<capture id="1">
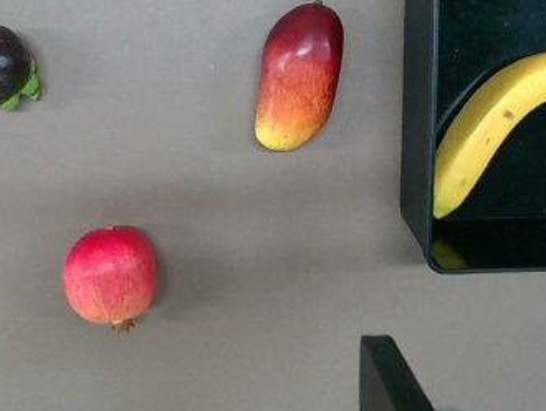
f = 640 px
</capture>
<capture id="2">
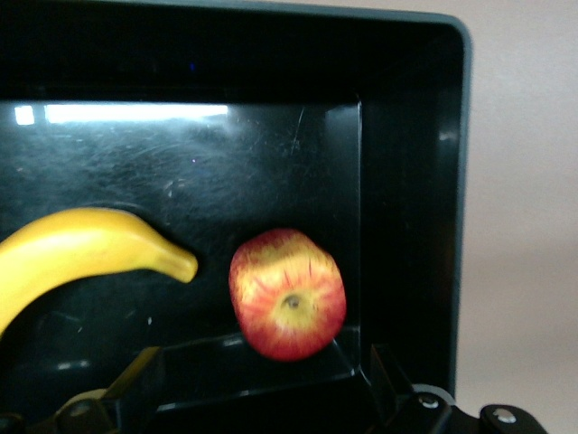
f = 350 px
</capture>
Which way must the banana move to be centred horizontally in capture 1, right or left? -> Left.
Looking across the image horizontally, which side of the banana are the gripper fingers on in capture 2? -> Right.
